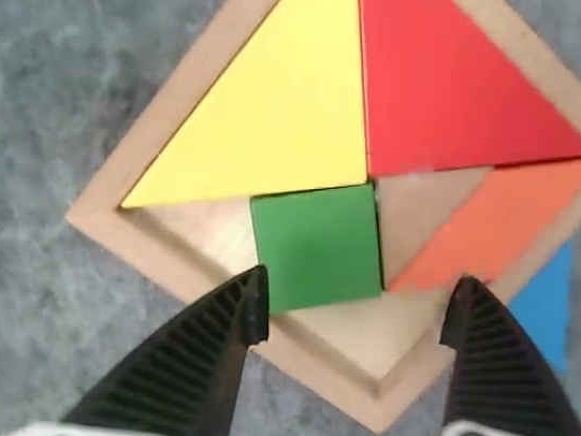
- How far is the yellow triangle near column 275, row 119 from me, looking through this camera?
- approx. 0.137 meters
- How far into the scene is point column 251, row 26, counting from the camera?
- approx. 0.130 meters
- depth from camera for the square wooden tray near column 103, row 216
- approx. 0.138 meters
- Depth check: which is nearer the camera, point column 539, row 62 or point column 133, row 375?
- point column 133, row 375
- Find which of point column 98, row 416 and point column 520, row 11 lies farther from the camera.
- point column 520, row 11
